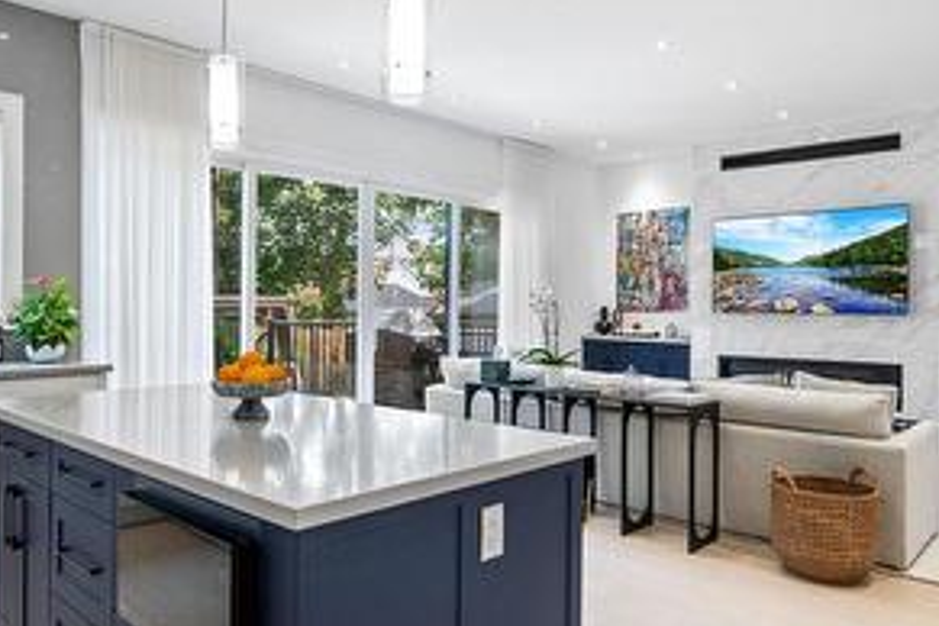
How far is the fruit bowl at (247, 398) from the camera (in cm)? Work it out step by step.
Edge pixels: (213, 389), (292, 387)
True size ≈ 25.2 cm
Size in the image = √((292 - 213)² + (389 - 387)²) = 79 px
Focal length ≈ 750 px
Depth = focal length × true size / size in the image = 750 × 25.2 / 79 = 239.2 cm
